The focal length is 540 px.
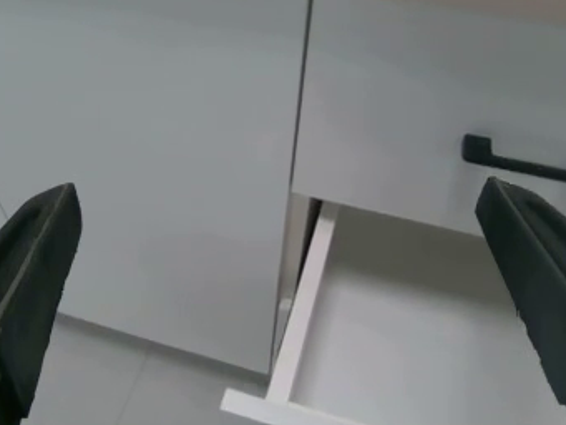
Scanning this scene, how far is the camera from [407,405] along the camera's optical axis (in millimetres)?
586

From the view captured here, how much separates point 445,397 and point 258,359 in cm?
28.0

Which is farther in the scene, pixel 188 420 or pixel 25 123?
pixel 188 420

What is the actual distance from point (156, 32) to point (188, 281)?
348mm

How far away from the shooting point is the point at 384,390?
1.947ft

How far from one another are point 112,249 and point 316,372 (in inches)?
11.45

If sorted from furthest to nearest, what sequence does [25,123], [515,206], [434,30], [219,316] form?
[219,316] → [25,123] → [434,30] → [515,206]

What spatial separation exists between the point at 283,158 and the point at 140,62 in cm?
14.8

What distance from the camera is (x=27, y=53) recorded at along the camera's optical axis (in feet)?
1.520

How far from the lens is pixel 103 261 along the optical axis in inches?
27.33

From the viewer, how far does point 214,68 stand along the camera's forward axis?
0.431m

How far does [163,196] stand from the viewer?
0.573 meters

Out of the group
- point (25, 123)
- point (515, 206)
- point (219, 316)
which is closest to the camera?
point (515, 206)

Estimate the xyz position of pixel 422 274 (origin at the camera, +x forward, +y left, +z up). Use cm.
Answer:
(69.4, -17.0, -7.7)

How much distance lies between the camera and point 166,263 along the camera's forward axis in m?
0.663

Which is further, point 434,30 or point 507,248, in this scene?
point 434,30

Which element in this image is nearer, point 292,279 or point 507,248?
point 507,248

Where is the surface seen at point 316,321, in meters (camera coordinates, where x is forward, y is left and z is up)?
(0.637, -0.036, -0.126)

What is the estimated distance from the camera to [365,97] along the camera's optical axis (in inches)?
16.38

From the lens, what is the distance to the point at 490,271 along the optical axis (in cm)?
70.5

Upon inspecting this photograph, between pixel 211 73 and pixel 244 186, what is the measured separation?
0.430ft

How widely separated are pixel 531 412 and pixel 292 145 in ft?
1.286

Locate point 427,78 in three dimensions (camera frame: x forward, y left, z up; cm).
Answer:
(39.0, -9.9, 9.3)
